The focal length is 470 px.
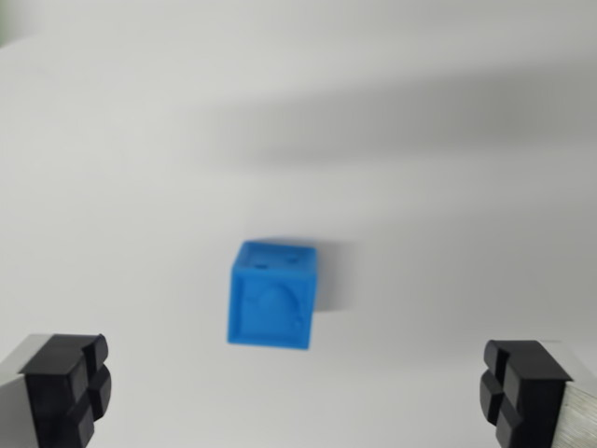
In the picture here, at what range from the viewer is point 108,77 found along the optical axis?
0.307 meters

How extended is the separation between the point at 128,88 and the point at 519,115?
25.6 centimetres

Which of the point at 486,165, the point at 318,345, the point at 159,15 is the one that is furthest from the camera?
the point at 318,345

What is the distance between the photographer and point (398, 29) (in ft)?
0.976

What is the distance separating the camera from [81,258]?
342 mm

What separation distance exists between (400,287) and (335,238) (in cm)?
6.1

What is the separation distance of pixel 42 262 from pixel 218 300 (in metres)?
0.129

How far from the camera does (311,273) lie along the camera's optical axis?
0.964 feet

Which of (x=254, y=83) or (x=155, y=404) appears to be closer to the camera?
(x=254, y=83)

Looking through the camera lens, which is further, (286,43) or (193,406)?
(193,406)

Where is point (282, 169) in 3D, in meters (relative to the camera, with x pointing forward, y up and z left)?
(0.323, 0.038, 0.016)

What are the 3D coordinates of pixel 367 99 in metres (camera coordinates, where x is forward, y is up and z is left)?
(0.310, 0.083, -0.041)

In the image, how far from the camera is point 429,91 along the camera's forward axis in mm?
308

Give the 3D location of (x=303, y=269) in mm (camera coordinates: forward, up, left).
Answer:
(301, -28, 1)

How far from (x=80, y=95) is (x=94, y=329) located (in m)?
0.170

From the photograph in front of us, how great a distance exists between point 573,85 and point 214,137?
23.6 centimetres

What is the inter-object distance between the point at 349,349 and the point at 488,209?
0.477 ft

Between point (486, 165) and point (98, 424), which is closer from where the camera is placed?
point (486, 165)

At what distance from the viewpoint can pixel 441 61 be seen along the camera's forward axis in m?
0.303

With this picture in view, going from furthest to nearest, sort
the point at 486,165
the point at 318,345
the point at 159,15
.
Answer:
the point at 318,345 → the point at 486,165 → the point at 159,15

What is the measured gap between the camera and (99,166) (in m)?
0.323

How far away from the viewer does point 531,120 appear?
313mm

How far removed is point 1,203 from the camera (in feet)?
1.088
